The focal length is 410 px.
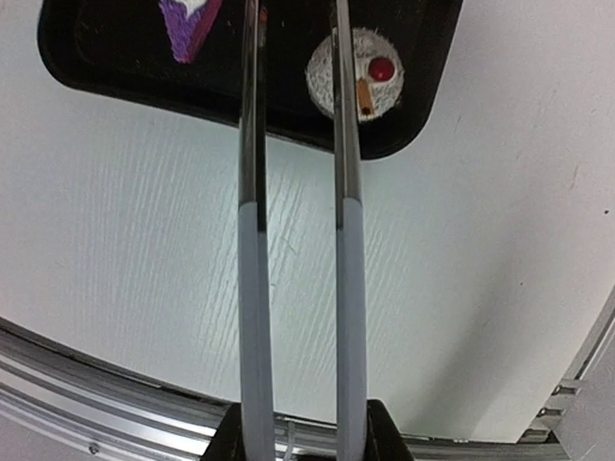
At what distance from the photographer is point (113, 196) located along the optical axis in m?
0.252

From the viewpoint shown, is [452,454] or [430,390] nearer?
[430,390]

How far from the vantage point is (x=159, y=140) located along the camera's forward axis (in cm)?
24.1

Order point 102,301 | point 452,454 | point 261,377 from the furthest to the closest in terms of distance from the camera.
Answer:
point 452,454 → point 102,301 → point 261,377

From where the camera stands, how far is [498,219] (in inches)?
10.23

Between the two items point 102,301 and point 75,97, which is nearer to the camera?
point 75,97

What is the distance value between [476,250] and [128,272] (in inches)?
9.54

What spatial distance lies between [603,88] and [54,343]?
47.2 cm

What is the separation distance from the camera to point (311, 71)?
0.215 meters

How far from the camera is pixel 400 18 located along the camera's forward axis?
0.218 metres

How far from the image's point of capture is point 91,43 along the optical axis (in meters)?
0.218

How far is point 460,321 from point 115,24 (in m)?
0.311

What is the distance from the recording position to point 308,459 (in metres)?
0.321

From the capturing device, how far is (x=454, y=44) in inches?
8.78

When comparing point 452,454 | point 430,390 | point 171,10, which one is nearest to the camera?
point 171,10

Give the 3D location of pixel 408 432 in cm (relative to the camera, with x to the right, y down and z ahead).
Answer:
(8.8, 17.7, 32.4)

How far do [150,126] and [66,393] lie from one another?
242mm

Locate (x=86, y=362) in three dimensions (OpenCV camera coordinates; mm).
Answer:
(-185, 112, 302)

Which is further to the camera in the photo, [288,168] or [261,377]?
[288,168]

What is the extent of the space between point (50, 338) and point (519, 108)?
0.396 meters

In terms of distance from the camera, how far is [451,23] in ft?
0.647

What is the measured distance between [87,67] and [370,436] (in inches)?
9.84

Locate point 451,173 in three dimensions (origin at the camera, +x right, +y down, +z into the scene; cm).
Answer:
(9.2, -3.6, 24.9)
